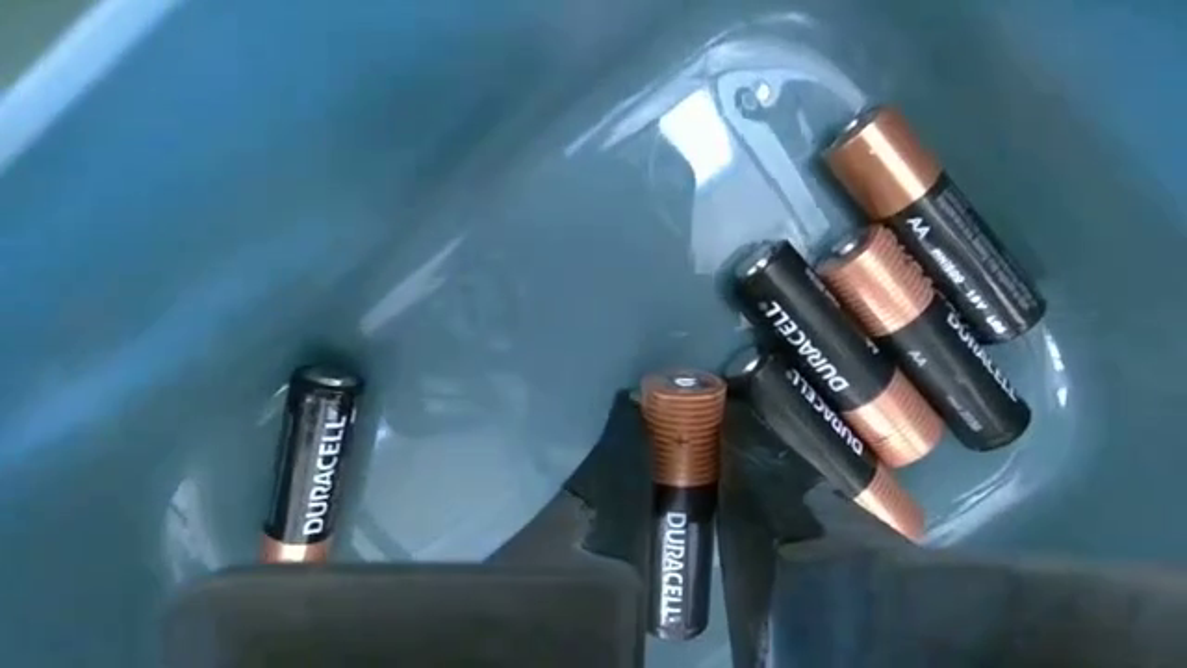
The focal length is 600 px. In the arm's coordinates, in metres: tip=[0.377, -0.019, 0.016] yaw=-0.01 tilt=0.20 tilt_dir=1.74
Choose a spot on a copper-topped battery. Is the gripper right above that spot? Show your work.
Copper-topped battery: at (681, 392)
Where the gripper would land: (656, 424)
Gap right in the picture ≈ 0.002 m
Gap up in the picture ≈ 0.013 m
Picture right, in the arm's axes = (cos(yaw), sin(yaw)) = (cos(-0.01), sin(-0.01)) = (1.000, -0.010)
Picture up, in the arm's axes = (-sin(yaw), cos(yaw)) = (0.010, 1.000)
Move = gap right × picture right + gap up × picture up = 0.002 × (1.000, -0.010) + 0.013 × (0.010, 1.000) = (0.002, 0.013) m
New position = tip + move = (0.377, -0.019) + (0.002, 0.013) = (0.379, -0.006) m
Distance to move = √(0.002² + 0.013²) = 0.013 m
Lined up (within 0.02 m)? 0.013 < 0.02, so yes
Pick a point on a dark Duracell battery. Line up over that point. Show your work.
Dark Duracell battery: at (887, 169)
Where the gripper would land: (656, 424)
Gap right in the picture ≈ 0.038 m
Gap up in the picture ≈ 0.048 m
Picture right, in the arm's axes = (cos(yaw), sin(yaw)) = (cos(-0.01), sin(-0.01)) = (1.000, -0.010)
Picture up, in the arm's axes = (-sin(yaw), cos(yaw)) = (0.010, 1.000)
Move = gap right × picture right + gap up × picture up = 0.038 × (1.000, -0.010) + 0.048 × (0.010, 1.000) = (0.038, 0.048) m
New position = tip + move = (0.377, -0.019) + (0.038, 0.048) = (0.415, 0.029) m
Distance to move = √(0.038² + 0.048²) = 0.061 m
Lined up before moving (within 0.02 m)? 0.061 ≥ 0.02, so no
